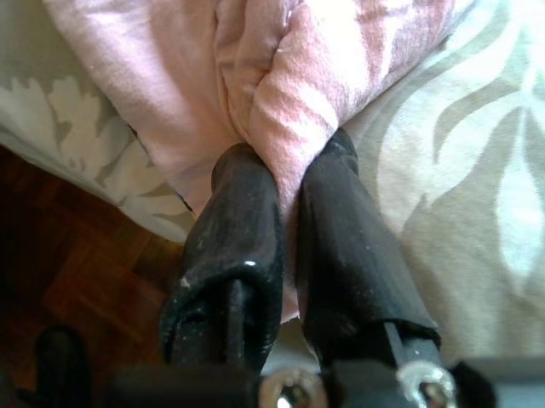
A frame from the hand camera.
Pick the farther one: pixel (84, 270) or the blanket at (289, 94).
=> Pixel (84, 270).
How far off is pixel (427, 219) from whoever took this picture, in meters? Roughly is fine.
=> 0.09 m.
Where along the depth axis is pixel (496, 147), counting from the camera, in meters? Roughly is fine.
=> 0.09 m.
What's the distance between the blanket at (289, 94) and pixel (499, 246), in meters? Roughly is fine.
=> 0.06 m.
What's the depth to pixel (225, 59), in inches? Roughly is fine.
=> 4 in.
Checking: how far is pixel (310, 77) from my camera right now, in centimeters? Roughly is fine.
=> 8 cm.
